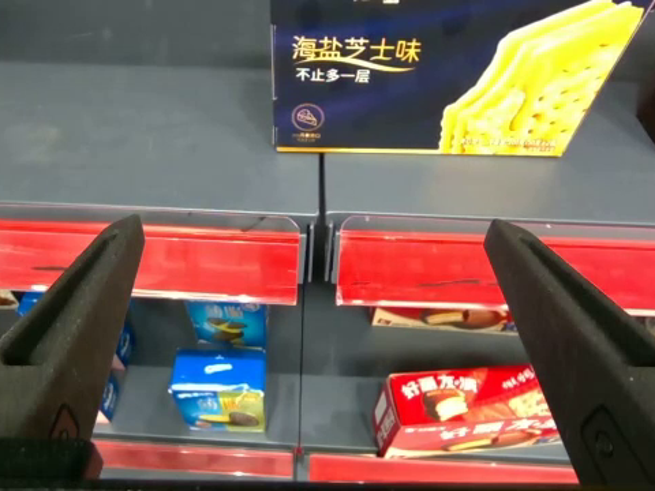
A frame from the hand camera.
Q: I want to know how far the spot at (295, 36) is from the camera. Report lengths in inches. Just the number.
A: 8.1
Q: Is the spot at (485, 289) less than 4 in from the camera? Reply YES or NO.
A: NO
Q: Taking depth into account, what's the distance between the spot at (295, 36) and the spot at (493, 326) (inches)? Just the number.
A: 21.3
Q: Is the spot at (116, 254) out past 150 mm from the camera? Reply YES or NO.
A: NO
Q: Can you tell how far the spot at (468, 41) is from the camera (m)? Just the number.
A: 0.213
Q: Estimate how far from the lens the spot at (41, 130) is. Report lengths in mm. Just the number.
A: 256
